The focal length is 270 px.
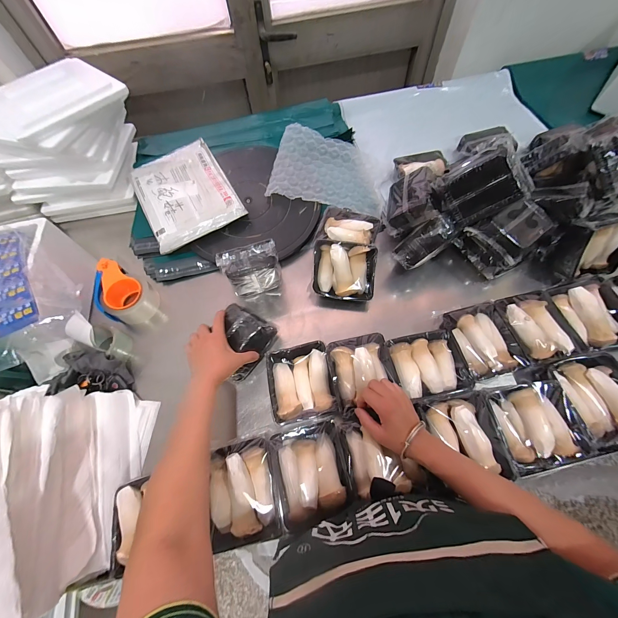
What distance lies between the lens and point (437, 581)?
8.23 inches

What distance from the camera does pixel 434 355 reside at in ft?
1.77

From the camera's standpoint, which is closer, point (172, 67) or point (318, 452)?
point (318, 452)

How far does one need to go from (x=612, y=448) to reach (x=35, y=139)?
122.0 centimetres

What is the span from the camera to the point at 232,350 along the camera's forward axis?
1.657ft

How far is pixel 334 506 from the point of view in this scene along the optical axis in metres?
0.43

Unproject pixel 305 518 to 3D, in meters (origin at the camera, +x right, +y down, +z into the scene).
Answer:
(-0.005, 0.333, 0.429)

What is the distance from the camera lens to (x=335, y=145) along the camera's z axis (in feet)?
2.59

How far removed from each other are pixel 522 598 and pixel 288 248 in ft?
2.13

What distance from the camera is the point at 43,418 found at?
415mm

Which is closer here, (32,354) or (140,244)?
(32,354)

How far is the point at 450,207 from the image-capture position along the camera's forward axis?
58.3cm

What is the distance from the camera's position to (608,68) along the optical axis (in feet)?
3.18

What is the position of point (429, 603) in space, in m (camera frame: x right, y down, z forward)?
(0.088, 0.215, 0.197)

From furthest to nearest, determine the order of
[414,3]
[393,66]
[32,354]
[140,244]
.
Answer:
[393,66] → [414,3] → [140,244] → [32,354]

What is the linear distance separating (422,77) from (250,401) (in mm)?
1369

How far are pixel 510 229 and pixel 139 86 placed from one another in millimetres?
1224

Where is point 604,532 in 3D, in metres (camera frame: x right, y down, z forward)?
(1.177, 0.892, 1.075)

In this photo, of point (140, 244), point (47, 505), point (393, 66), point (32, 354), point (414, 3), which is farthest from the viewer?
point (393, 66)

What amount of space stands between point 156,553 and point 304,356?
0.35m

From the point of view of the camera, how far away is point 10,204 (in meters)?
0.72

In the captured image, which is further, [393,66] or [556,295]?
[393,66]

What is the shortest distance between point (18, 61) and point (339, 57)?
0.98m
